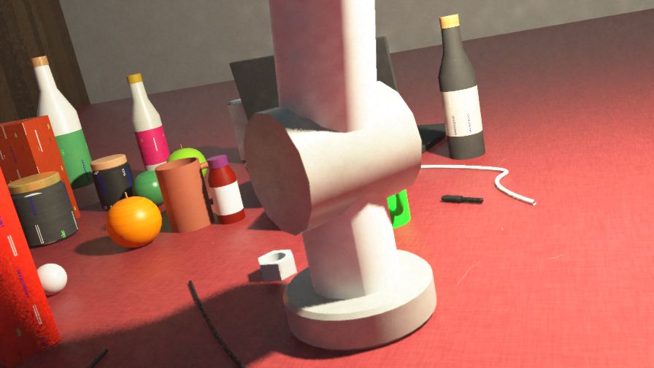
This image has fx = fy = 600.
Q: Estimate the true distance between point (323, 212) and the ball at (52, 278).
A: 17.5 in
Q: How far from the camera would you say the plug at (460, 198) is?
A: 31.2 in
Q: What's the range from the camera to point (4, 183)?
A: 22.9 in
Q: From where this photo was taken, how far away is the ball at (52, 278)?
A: 29.4 in
